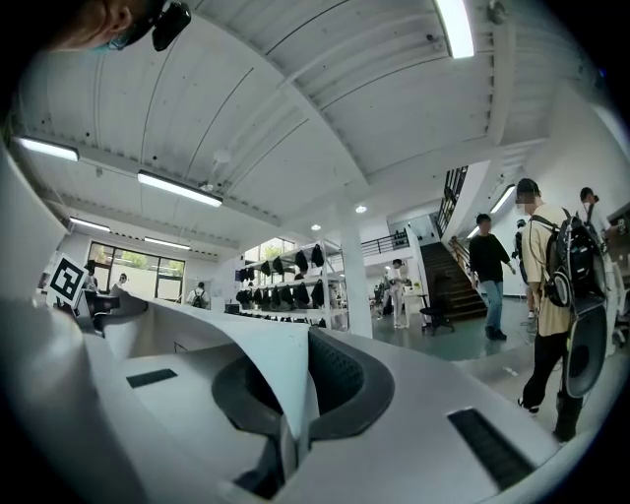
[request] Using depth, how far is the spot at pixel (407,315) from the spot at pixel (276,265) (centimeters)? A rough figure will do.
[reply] 305
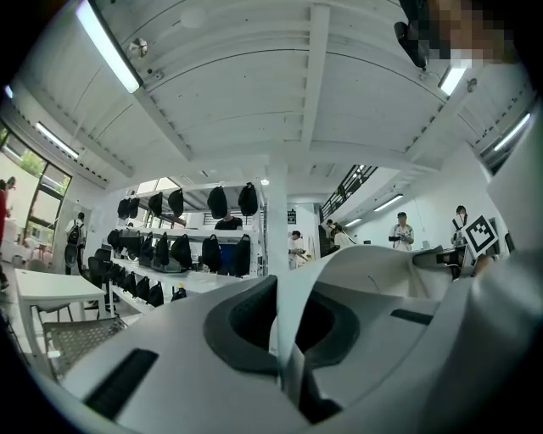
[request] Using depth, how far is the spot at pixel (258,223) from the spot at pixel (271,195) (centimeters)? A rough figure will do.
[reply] 67
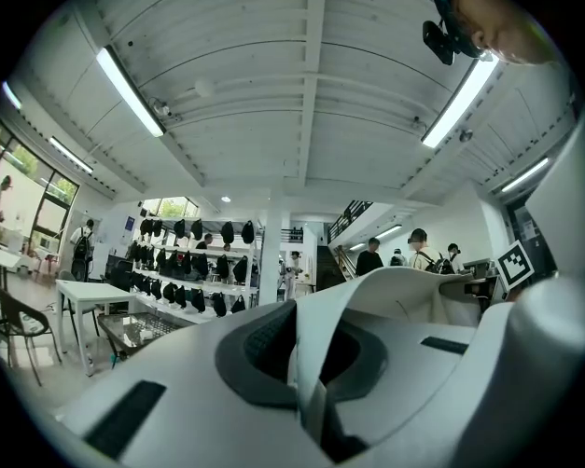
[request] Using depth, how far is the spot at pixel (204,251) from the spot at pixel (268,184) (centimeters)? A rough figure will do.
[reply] 149
